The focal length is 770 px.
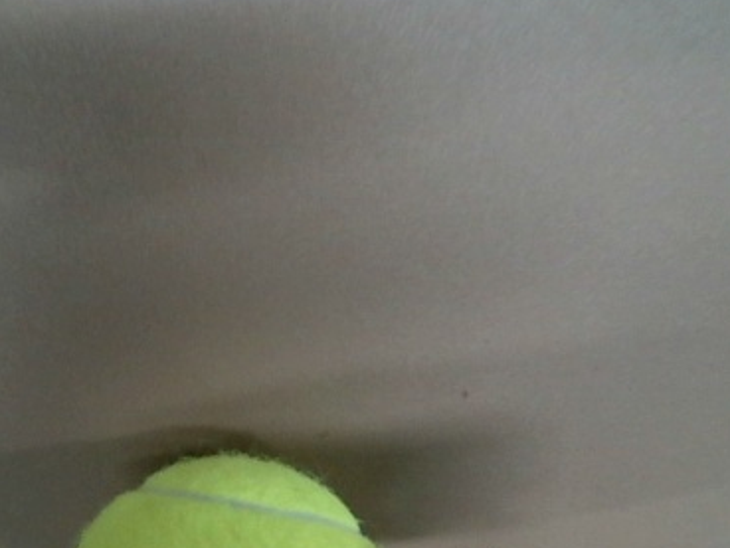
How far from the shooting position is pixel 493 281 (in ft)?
0.527

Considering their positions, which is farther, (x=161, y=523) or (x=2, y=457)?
(x=2, y=457)

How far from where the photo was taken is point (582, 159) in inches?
6.08

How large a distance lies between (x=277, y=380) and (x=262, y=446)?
1.7cm

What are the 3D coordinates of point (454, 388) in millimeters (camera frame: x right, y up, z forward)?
(19, -25, 168)

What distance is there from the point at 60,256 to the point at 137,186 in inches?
0.82

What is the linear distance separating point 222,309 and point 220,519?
0.043 m

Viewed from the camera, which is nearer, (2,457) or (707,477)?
(2,457)

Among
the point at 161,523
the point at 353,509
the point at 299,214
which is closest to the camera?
the point at 161,523

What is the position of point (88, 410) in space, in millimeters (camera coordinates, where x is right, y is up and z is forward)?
(-59, -29, 156)

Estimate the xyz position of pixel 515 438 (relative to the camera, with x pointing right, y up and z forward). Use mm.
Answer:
(33, -37, 175)

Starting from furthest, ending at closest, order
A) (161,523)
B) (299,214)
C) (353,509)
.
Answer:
(353,509), (299,214), (161,523)

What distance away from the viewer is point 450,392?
168 millimetres

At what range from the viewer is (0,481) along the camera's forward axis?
6.27 inches

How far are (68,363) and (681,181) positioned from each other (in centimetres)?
12.9

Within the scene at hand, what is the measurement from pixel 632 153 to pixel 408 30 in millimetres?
51

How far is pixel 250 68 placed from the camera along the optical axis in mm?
138

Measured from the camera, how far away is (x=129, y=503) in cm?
13.6

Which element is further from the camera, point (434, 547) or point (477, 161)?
point (434, 547)

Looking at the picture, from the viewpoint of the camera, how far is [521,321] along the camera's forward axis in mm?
165

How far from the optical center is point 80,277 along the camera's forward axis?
0.146 m

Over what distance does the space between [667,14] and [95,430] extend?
139 mm

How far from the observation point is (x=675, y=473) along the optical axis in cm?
18.5
